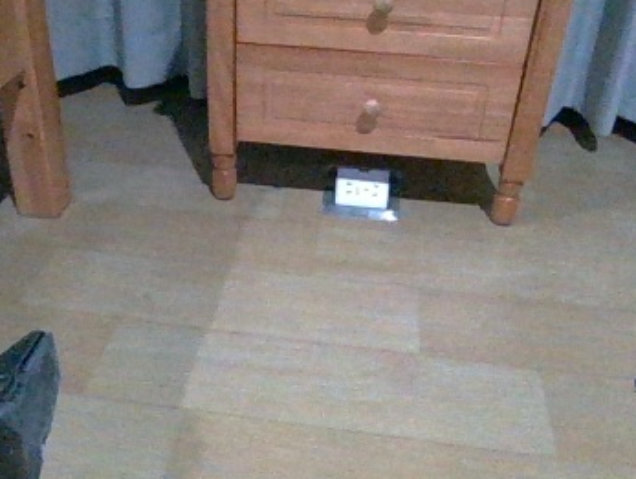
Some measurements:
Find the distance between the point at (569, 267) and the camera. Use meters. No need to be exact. 1.01 m
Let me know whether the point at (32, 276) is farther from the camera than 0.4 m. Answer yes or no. yes
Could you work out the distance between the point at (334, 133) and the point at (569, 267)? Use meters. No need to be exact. 0.37 m
